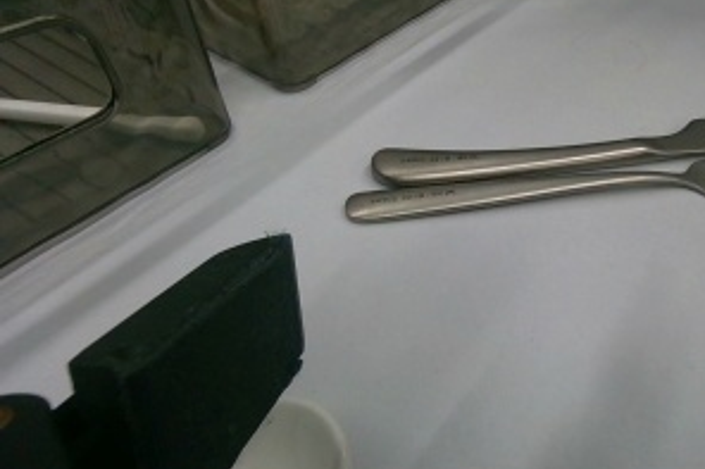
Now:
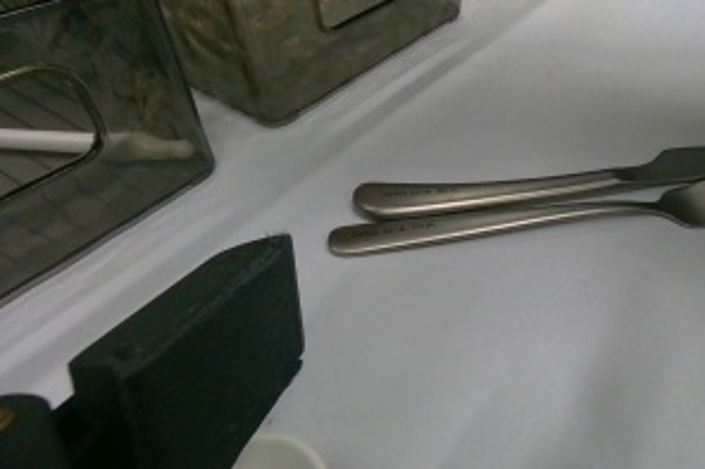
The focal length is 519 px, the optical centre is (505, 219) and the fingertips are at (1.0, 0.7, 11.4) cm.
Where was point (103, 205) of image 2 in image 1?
[120, 166]
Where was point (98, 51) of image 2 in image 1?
[112, 7]
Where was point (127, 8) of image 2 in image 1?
out of view
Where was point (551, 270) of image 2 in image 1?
[574, 240]
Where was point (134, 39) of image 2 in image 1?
out of view
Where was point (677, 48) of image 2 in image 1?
out of view
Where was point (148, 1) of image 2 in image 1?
out of view
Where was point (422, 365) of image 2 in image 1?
[440, 335]
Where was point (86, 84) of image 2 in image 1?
[100, 39]
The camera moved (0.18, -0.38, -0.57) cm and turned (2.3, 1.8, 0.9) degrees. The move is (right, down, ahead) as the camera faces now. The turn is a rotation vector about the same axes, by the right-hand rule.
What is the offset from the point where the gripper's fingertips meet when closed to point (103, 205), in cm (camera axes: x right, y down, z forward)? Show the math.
In image 1: (120, 166)
Lens distortion: small
With the camera's turn undone = (120, 166) rotated by (-2.3, -1.8, -0.9) degrees = (95, 192)
Shift in y = 192 - 205 = -13 px
Pixels from centre = 192 - 219 = -27 px
Depth = (focal length * move down - pixels from centre * move ahead) / shift = (519 * (-0.38) - (-27) * (-0.57)) / (-13) = (-197.22 - 15.39) / (-13) = -212.61 / (-13) = 16.4 cm
Right of the camera ~ -12.9 cm
Down from the camera ~ -0.4 cm
Offset = (right, down, depth) - fingertips = (-12.9, -0.4, 16.4) - (1.0, 0.7, 11.4) = (-13.9, -1.1, 5.0) cm
Between the fingers? no
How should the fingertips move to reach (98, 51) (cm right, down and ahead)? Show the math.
In image 1: (112, 7)
Lens distortion: small
With the camera's turn undone = (112, 7) rotated by (-2.3, -1.8, -0.9) degrees = (89, 32)
Shift in y = 32 - 51 = -19 px
Pixels from centre = 32 - 219 = -187 px
Depth = (focal length * move down - pixels from centre * move ahead) / shift = (519 * (-0.38) - (-187) * (-0.57)) / (-19) = (-197.22 - 106.59) / (-19) = -303.81 / (-19) = 16.0 cm
Right of the camera ~ -12.7 cm
Down from the camera ~ -5.3 cm
Offset = (right, down, depth) - fingertips = (-12.7, -5.3, 16.0) - (1.0, 0.7, 11.4) = (-13.7, -6.0, 4.6) cm
Between the fingers? no
